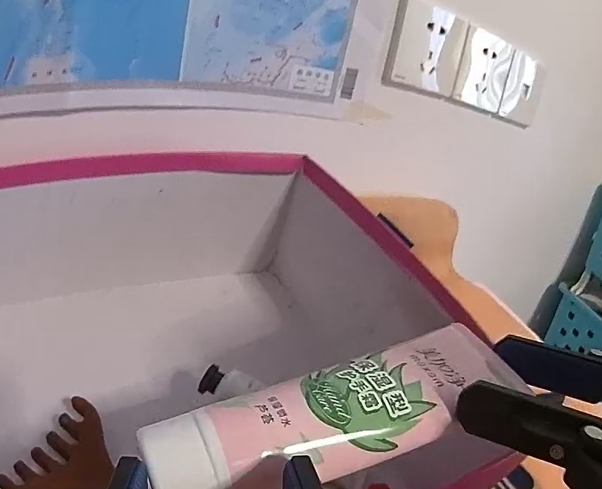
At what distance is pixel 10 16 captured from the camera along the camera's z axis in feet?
0.705

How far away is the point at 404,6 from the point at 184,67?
196mm

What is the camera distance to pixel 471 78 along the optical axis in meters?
0.424

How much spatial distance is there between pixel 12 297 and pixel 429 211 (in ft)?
1.284

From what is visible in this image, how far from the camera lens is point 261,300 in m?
0.339

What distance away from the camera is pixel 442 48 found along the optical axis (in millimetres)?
388

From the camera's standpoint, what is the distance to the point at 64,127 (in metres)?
0.272

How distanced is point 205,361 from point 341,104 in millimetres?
240

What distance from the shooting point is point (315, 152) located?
389 mm

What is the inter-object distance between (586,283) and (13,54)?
0.915 m

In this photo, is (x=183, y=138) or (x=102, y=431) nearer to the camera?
(x=102, y=431)

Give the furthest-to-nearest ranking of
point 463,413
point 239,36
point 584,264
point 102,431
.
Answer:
1. point 584,264
2. point 239,36
3. point 102,431
4. point 463,413

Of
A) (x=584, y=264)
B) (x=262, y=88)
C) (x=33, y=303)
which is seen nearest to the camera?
(x=33, y=303)

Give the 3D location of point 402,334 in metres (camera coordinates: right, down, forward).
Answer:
(0.058, 0.048, 0.249)

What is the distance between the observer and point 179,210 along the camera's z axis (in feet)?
0.973

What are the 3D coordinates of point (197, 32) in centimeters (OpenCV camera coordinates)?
(-6.3, -15.1, 28.7)

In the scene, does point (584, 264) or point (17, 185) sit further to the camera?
point (584, 264)

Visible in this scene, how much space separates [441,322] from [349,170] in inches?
8.76

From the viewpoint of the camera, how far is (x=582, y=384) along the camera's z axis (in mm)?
158

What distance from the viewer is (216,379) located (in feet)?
0.740

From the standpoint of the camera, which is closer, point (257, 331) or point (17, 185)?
point (17, 185)

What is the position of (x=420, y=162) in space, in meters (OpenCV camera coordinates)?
(0.124, -0.088, 0.457)

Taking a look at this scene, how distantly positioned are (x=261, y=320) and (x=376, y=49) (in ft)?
0.813
